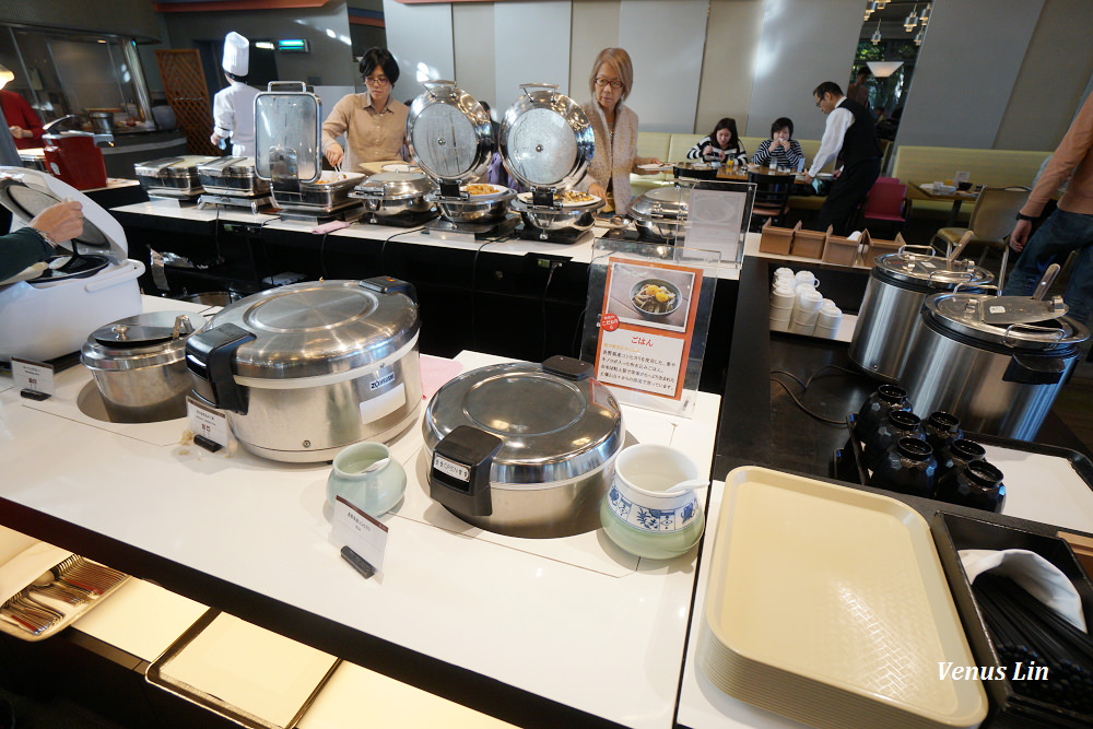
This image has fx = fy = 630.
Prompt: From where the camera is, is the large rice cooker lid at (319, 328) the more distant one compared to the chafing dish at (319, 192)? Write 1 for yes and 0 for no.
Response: 0

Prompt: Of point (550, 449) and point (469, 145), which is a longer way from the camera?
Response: Point (469, 145).

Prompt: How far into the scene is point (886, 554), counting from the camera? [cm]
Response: 102.5 cm.

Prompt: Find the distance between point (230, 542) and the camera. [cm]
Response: 111.1 cm.

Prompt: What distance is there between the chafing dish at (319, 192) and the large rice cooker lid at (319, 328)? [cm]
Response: 177.5 cm.

